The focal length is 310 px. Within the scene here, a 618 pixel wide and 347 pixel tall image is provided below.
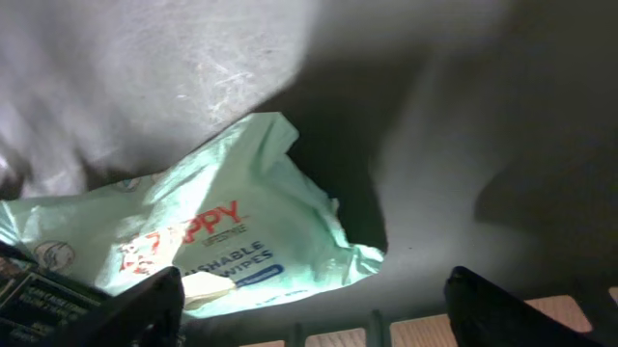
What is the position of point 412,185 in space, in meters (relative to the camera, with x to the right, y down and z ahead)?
(0.035, 0.004, 0.107)

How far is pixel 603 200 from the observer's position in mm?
100

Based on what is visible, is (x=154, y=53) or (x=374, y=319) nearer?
(x=154, y=53)

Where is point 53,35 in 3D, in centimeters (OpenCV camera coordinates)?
(-8.6, -4.6, 10.3)

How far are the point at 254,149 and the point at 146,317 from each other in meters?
0.05

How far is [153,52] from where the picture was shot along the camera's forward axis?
10.1 centimetres

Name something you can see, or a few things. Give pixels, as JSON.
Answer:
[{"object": "dark-labelled package", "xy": [40, 299]}]

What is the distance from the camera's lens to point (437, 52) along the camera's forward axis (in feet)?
0.29

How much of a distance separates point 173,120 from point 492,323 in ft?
0.36

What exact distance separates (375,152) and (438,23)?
42 millimetres

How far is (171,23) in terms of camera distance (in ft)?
0.32

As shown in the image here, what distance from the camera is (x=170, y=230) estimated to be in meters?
0.10

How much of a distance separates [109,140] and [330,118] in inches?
3.39

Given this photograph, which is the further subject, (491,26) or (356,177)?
(356,177)

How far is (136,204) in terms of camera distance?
0.363 feet

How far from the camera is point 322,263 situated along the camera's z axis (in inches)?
4.00

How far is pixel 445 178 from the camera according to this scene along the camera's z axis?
0.344 ft
